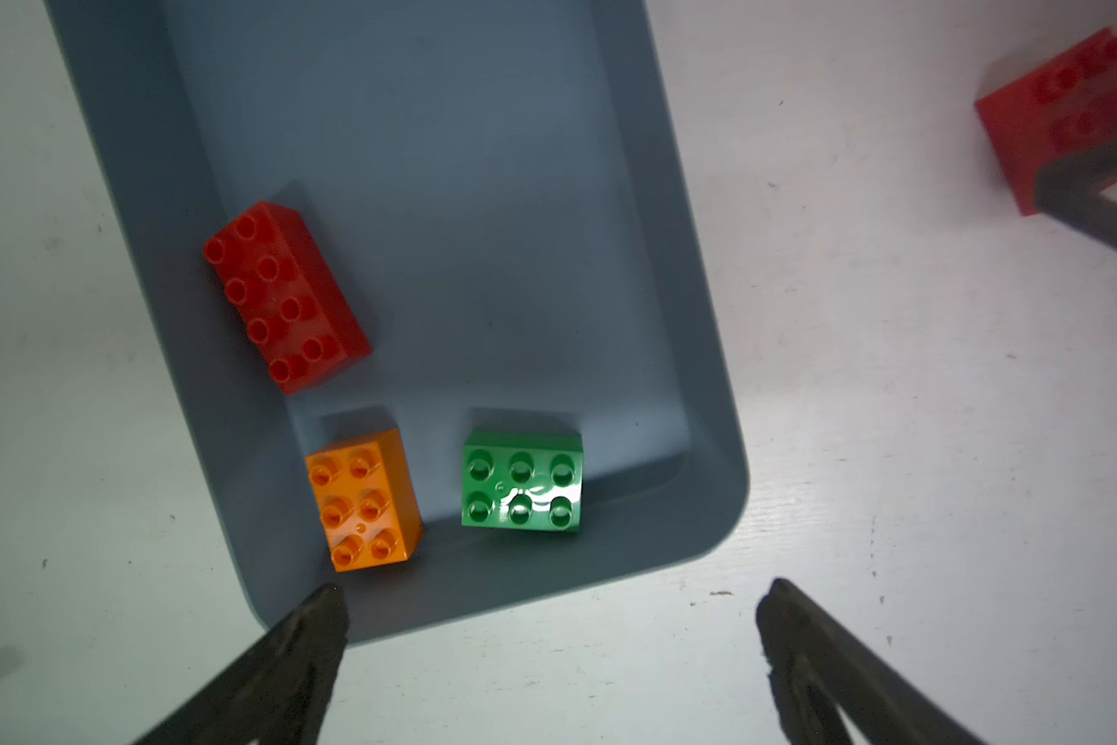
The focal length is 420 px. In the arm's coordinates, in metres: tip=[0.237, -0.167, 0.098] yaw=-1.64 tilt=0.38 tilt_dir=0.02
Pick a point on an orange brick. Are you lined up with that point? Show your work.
Orange brick: pixel (361, 483)
Spot straight below the gripper: (563, 486)
Gap right in the image ≈ -0.082 m
Gap up in the image ≈ -0.001 m
Image right, in the arm's axes = (cos(yaw), sin(yaw)) = (cos(-1.64), sin(-1.64)) = (-0.069, -0.998)
Image up, in the arm's axes = (-sin(yaw), cos(yaw)) = (0.998, -0.069)
Move = gap right × image right + gap up × image up = -0.082 × (-0.069, -0.998) + (-0.001) × (0.998, -0.069) = (0.005, 0.082) m
Target = tip + move = (0.237, -0.167) + (0.005, 0.082) = (0.242, -0.085) m
Length of the move = √(0.005² + 0.082²) = 0.082 m
Lined up (within 0.02 m)? 0.082 ≥ 0.02, so no
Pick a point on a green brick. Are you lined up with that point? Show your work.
Green brick: pixel (523, 472)
Spot straight below the gripper: (563, 486)
Gap right in the image ≈ -0.016 m
Gap up in the image ≈ 0.005 m
Image right, in the arm's axes = (cos(yaw), sin(yaw)) = (cos(-1.64), sin(-1.64)) = (-0.069, -0.998)
Image up, in the arm's axes = (-sin(yaw), cos(yaw)) = (0.998, -0.069)
Move = gap right × image right + gap up × image up = -0.016 × (-0.069, -0.998) + 0.005 × (0.998, -0.069) = (0.006, 0.016) m
Target = tip + move = (0.237, -0.167) + (0.006, 0.016) = (0.243, -0.151) m
Length of the move = √(0.006² + 0.016²) = 0.017 m
Lined up (within 0.02 m)? 0.017 < 0.02, so yes
